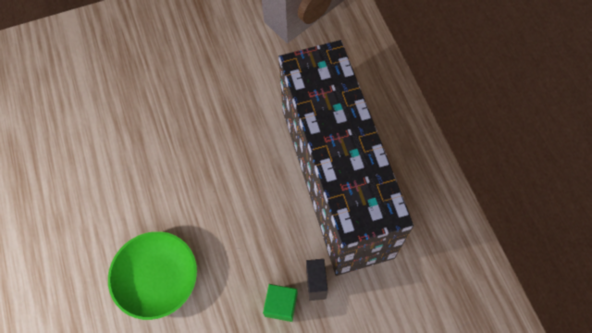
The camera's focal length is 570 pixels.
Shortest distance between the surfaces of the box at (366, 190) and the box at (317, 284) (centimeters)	1.1
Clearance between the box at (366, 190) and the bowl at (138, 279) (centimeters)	15.2
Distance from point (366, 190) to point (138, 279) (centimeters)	29.5
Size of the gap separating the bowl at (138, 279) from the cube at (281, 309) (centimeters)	8.3
